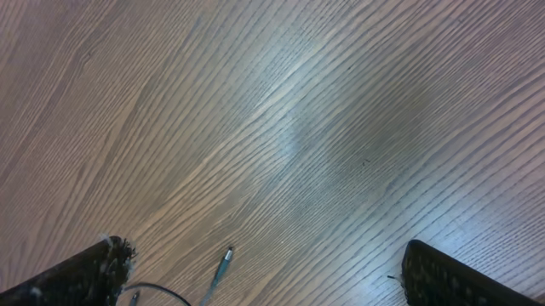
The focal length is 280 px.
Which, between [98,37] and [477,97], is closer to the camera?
[477,97]

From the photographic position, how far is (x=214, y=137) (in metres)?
0.339

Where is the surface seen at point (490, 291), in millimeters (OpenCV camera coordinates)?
(50, 32, 62)

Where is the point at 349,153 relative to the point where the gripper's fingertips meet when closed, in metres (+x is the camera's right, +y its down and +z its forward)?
(0.089, -0.033, 0.213)

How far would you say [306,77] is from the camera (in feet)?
0.995

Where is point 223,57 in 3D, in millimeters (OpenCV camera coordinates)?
(-54, -109, 319)

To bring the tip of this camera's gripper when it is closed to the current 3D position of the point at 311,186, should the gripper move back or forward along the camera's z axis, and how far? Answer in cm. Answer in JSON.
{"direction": "forward", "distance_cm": 22.9}

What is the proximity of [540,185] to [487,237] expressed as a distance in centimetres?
7.1

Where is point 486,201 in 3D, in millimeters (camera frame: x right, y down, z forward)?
(227, 52, 286)

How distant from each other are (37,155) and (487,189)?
584 millimetres

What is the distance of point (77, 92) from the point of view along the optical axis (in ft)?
1.215

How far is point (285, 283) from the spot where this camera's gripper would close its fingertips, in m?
0.292

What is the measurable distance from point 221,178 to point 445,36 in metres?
0.285

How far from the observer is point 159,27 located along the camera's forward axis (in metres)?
0.330

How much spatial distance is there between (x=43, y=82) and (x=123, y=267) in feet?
1.356

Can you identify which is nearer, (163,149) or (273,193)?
(273,193)

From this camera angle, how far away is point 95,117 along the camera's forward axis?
0.371 meters

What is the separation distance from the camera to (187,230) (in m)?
0.370

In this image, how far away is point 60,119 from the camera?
38.4cm

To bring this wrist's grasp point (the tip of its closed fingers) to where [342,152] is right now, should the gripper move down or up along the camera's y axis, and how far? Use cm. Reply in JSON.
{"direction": "up", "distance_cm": 3.4}

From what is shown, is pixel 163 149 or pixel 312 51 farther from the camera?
pixel 163 149

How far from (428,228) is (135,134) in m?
0.373

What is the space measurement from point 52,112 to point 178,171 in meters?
0.206

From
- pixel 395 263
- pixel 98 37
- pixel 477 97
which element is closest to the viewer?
pixel 477 97

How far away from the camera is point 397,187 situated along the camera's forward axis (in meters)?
0.303

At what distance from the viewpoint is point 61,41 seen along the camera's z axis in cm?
36.2

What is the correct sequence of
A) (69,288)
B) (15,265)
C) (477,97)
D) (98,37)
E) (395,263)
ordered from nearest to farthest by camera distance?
(69,288)
(477,97)
(395,263)
(98,37)
(15,265)
